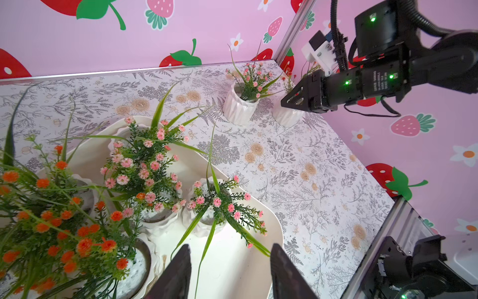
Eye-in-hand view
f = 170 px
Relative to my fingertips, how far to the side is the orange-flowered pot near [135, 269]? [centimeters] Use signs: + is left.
+12.9
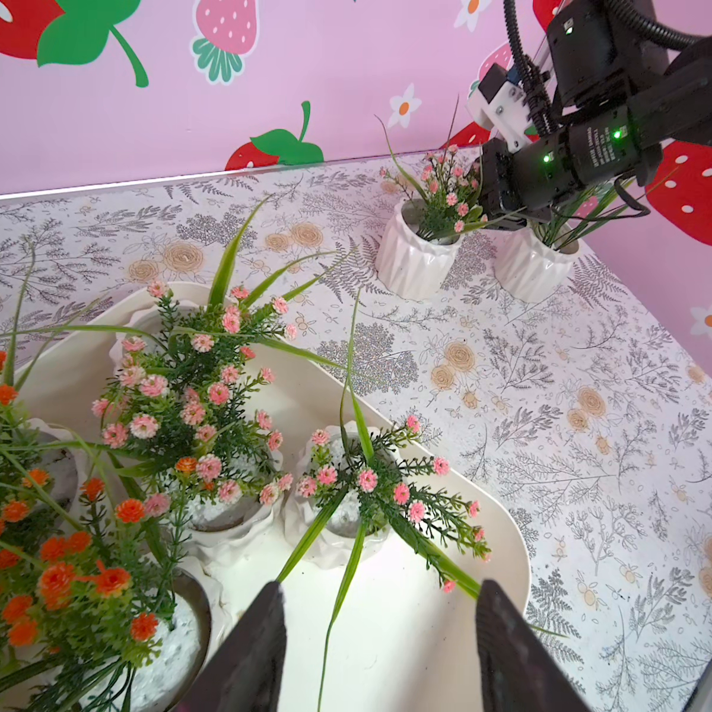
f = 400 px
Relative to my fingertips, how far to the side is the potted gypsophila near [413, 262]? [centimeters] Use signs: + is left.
-3.0
